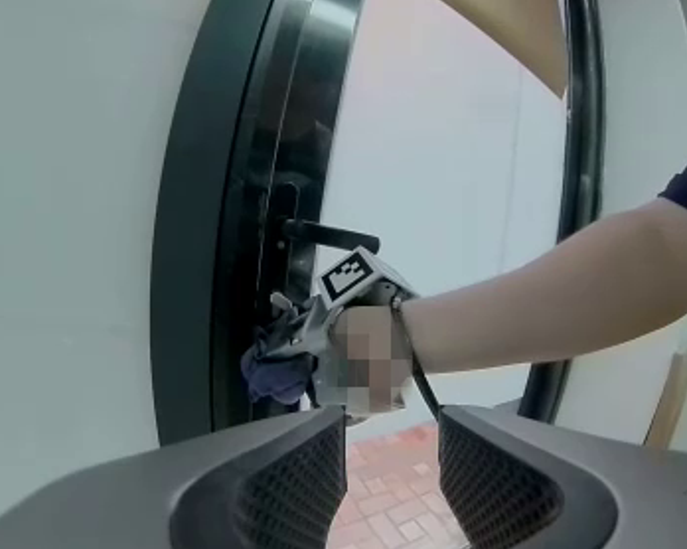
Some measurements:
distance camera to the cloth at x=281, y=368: 34.0 cm
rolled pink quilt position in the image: not found
